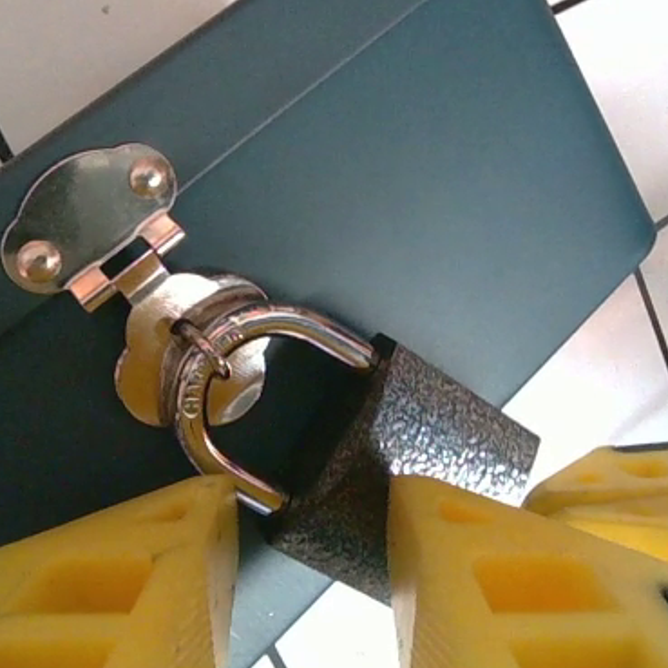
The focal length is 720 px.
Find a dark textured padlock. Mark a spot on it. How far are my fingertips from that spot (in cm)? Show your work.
Where the fingertips would meet: at (311, 511), depth ≈ 9.4 cm
Dark textured padlock: at (415, 422), depth ≈ 9.6 cm
Forward = object depth - fingertip depth = 9.6 - 9.4 = 0.2 cm
Right of the fingertips ≈ 1.4 cm
Down from the fingertips ≈ -1.1 cm
Total distance = √(forward² + right² + down²) = √(0.2² + 1.4² + (-1.1)²) = 1.8 cm
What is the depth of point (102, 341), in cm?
8.8
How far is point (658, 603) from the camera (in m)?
0.061
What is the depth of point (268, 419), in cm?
9.9
